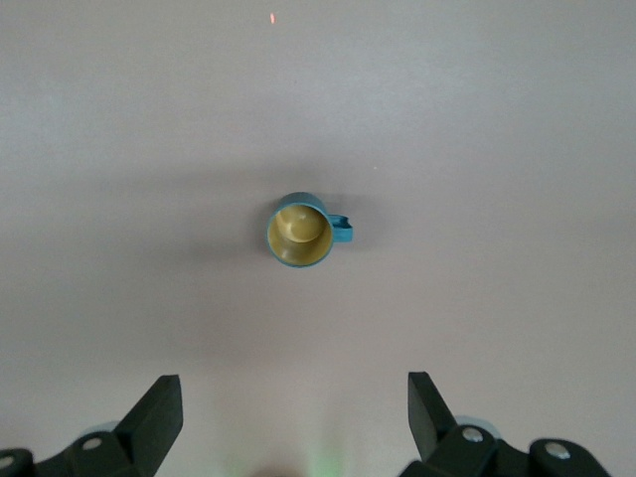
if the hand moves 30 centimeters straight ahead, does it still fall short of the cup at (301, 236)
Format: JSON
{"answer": true}
